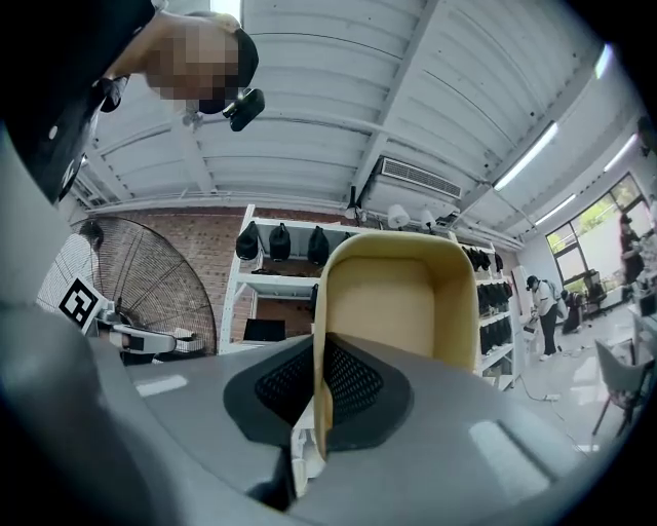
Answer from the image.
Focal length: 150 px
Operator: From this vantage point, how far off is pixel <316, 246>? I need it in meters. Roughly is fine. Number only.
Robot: 0.9
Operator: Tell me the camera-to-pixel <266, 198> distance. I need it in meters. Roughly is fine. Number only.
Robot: 1.7
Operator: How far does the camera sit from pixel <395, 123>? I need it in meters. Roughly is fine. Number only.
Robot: 1.0
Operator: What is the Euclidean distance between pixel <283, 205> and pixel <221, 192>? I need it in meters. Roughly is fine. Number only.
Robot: 0.9
